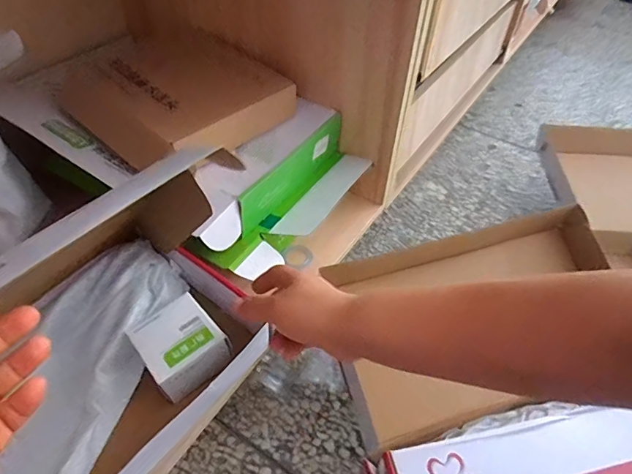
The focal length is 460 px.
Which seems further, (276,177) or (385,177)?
(385,177)

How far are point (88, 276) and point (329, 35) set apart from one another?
17.36 inches

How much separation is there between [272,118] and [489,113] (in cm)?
87.3

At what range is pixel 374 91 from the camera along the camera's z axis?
25.63 inches

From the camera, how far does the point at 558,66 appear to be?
1499 millimetres

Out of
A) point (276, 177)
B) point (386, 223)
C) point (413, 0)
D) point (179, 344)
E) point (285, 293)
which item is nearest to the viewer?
point (285, 293)

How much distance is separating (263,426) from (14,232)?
438 millimetres

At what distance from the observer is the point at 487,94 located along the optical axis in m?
1.320

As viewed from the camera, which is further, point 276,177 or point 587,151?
point 587,151

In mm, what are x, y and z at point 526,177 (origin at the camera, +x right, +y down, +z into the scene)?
(493, -140, 1078)

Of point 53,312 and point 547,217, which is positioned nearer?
point 53,312

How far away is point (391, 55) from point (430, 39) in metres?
0.060

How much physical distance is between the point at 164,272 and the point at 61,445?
0.640 feet

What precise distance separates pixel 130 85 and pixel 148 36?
211 millimetres

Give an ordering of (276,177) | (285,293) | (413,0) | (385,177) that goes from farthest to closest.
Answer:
(385,177) → (276,177) → (413,0) → (285,293)

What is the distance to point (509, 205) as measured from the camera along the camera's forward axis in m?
1.006

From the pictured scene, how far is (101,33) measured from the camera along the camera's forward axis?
0.784 meters

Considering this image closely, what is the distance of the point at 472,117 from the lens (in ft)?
4.118

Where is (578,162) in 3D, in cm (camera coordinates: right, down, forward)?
(56.1, -15.8, 98.2)

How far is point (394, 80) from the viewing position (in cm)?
62.2

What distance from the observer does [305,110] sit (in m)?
0.675

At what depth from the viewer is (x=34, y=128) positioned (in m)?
0.615

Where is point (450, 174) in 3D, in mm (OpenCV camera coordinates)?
(314, -145, 1069)
